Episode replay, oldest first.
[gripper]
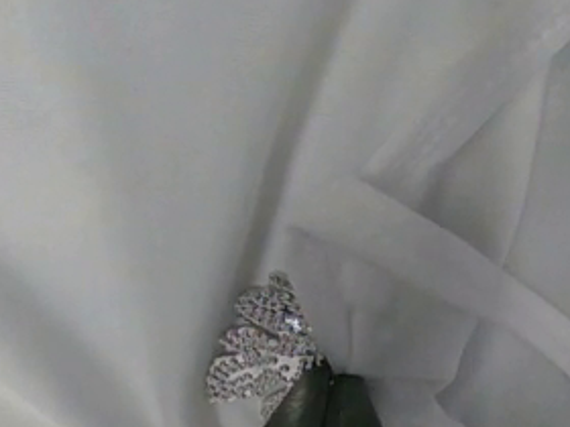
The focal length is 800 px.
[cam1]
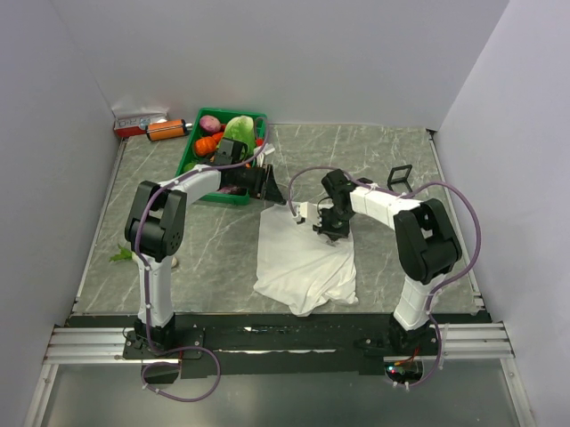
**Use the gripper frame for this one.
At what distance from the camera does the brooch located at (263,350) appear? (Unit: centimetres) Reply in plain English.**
The brooch located at (263,350) is at a depth of 15 centimeters.

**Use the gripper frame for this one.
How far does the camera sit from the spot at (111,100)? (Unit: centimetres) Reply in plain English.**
Looking through the camera, the spot at (111,100) is about 13 centimeters away.

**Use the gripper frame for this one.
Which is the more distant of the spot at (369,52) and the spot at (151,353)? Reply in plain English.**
For the spot at (369,52) versus the spot at (151,353), the deeper object is the spot at (151,353).

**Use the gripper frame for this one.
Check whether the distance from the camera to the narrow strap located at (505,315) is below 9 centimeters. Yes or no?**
no

